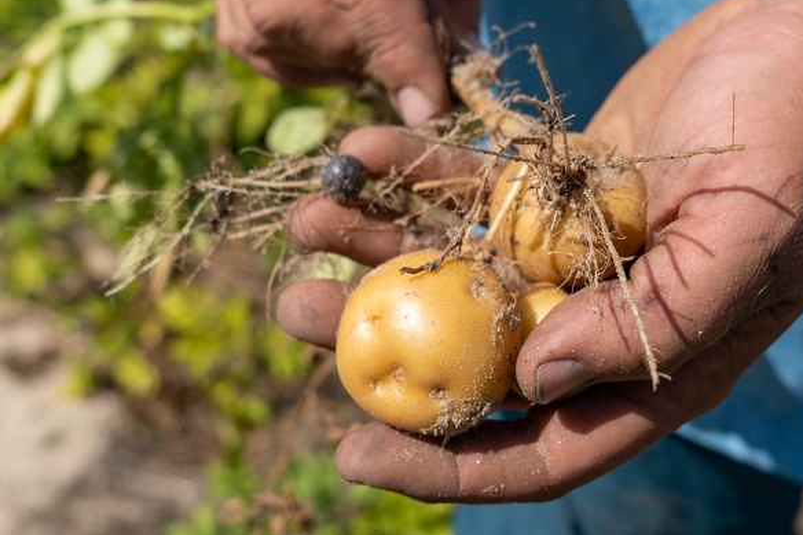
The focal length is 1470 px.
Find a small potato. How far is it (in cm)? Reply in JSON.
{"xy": [429, 344], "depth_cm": 39.7}
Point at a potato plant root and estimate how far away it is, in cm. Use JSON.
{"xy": [466, 217], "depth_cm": 41.7}
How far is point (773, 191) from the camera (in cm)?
36.7
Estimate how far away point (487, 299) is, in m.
0.407
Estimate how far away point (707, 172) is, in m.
0.376
